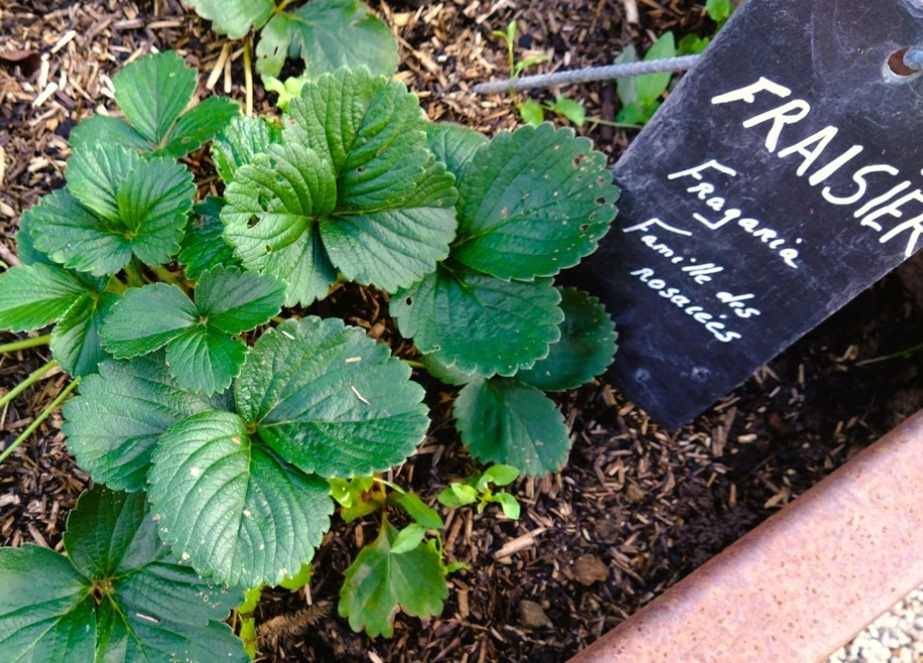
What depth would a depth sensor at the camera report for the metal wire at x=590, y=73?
approx. 499 millimetres

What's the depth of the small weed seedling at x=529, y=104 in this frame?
approx. 543 millimetres

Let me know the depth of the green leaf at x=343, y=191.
approx. 459 millimetres

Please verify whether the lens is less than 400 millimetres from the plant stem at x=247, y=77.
no

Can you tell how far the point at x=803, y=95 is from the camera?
approx. 409 millimetres

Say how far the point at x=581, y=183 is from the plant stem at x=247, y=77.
approx. 156 millimetres

